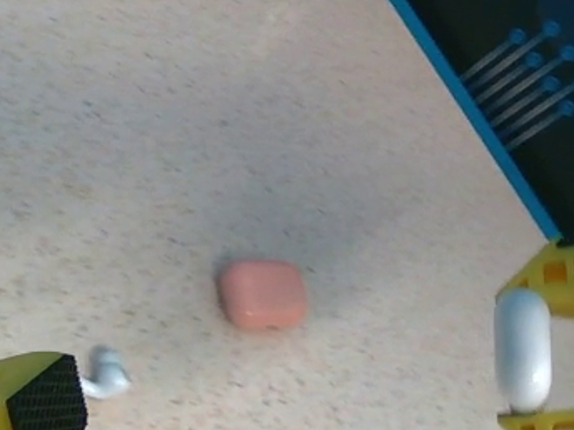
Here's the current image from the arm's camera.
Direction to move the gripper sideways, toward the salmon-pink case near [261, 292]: left.
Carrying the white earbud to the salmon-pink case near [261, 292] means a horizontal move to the right in the frame.
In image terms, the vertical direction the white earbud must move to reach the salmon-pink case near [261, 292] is up.
